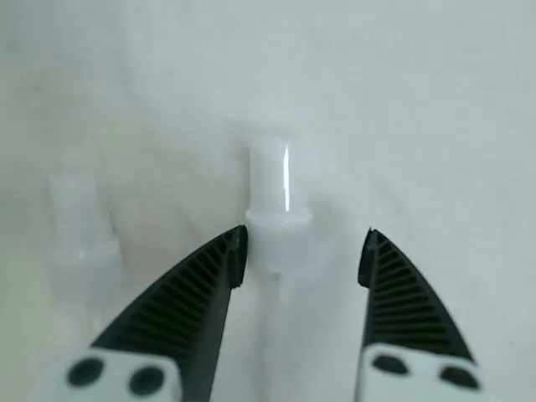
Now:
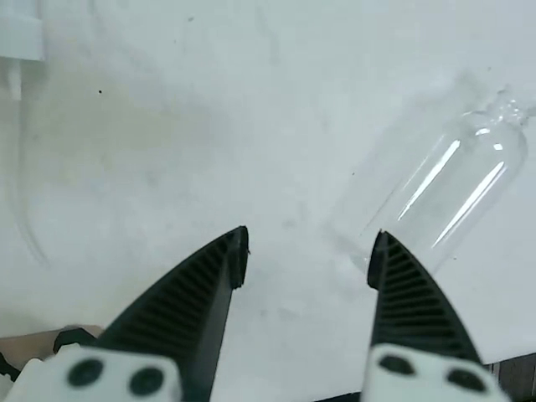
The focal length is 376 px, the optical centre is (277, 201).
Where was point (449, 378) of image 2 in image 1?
on the gripper
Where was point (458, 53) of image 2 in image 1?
out of view
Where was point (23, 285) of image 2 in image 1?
out of view
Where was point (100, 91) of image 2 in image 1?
hidden
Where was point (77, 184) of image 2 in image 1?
hidden
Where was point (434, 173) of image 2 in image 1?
out of view
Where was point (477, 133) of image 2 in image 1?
out of view
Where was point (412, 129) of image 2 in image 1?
out of view
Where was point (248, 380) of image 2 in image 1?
out of view
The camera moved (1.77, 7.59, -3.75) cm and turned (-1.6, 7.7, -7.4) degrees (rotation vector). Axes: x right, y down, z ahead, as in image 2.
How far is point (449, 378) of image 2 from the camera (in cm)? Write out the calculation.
Same point in image 1: it moves with the camera, so can't triangulate
Estimated depth ≈ 7.3 cm
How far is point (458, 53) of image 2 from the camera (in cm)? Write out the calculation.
Same point in image 1: out of view, so can't triangulate
Estimated depth ≈ 19.8 cm
